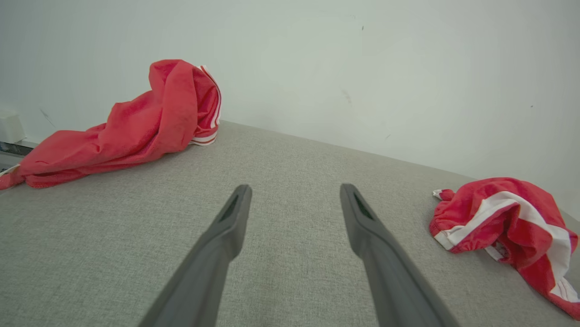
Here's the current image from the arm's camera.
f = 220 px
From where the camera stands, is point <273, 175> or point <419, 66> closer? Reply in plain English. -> Pretty sure it's point <273, 175>.
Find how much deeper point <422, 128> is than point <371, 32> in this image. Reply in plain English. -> Estimated 123 millimeters.
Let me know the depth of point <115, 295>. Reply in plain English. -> It's roughly 152 millimeters from the lens.
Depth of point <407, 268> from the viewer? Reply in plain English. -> About 61 millimeters from the camera.
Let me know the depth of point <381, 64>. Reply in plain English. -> I'd estimate 559 millimeters.
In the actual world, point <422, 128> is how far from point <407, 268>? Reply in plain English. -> I'd say 695 millimeters.
